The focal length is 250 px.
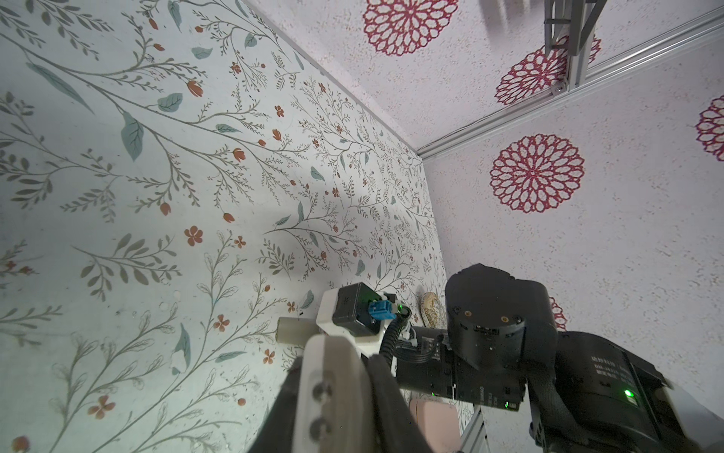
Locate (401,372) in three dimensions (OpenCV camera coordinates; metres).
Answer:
(0.057, 0.131, 0.239)

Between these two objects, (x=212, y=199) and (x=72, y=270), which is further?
(x=212, y=199)

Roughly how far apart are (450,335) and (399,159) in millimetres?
549

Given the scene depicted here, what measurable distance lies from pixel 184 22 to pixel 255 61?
0.297ft

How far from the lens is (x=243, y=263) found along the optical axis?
26.6 cm

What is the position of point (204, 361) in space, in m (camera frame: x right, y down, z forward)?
(-0.116, 0.110, 0.217)

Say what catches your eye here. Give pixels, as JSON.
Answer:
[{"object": "remote", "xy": [329, 376]}]

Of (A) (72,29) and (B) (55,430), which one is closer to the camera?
(B) (55,430)

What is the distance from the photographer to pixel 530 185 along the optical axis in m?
0.705

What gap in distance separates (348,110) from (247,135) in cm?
28.2

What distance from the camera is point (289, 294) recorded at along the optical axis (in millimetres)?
301

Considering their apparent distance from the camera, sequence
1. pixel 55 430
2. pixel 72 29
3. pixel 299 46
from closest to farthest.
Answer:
pixel 55 430, pixel 72 29, pixel 299 46

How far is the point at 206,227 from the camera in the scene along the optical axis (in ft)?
0.805

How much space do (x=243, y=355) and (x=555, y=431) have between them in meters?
0.259

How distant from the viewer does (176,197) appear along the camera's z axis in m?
0.231

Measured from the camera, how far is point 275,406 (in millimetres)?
65

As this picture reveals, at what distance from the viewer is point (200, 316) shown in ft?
0.730

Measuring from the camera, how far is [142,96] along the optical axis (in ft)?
0.753
